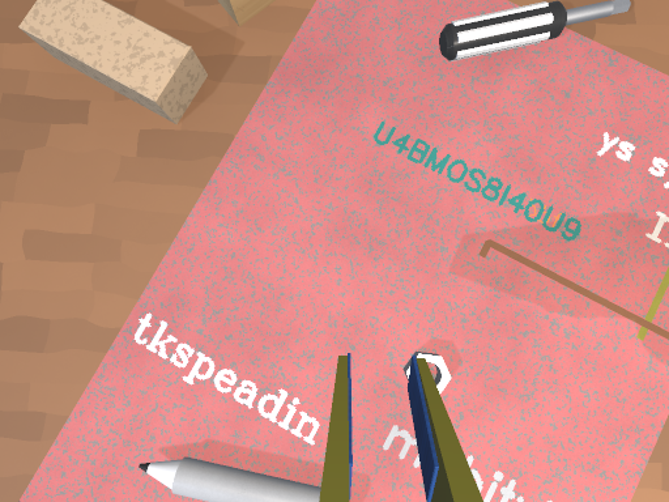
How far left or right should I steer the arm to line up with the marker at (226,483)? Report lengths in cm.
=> left 6.6 centimetres
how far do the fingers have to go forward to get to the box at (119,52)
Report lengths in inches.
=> 4.8 inches
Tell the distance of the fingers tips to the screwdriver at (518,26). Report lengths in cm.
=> 19.0 centimetres
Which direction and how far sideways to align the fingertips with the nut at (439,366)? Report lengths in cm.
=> right 3.5 centimetres
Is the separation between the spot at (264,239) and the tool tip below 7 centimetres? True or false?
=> false
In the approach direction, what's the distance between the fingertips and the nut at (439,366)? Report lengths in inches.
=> 1.8 inches
